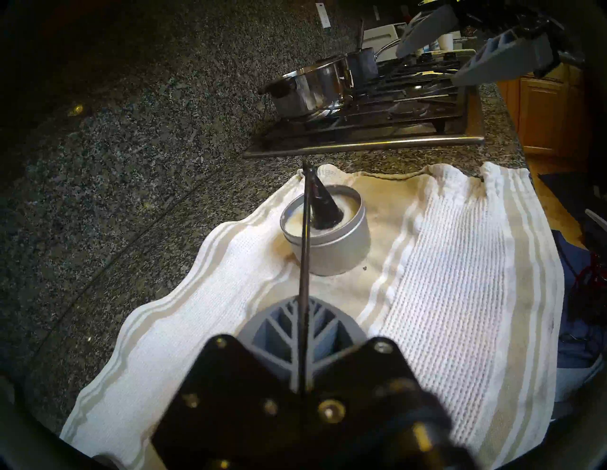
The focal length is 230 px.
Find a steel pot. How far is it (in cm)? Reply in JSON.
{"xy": [317, 88], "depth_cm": 46.6}
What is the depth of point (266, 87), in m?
0.435
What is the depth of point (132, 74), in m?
0.377
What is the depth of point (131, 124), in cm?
40.2
